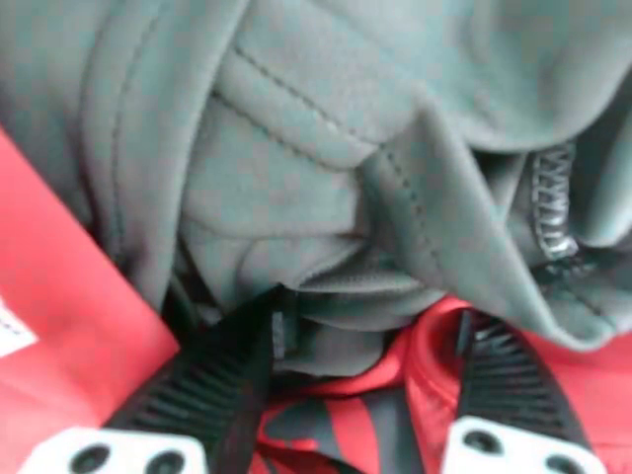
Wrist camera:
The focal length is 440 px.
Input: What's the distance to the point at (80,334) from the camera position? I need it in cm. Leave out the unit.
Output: 9
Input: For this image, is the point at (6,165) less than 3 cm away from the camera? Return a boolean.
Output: false
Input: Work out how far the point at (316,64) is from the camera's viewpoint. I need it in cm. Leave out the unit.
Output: 8
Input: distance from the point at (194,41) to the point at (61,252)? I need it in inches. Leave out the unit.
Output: 2
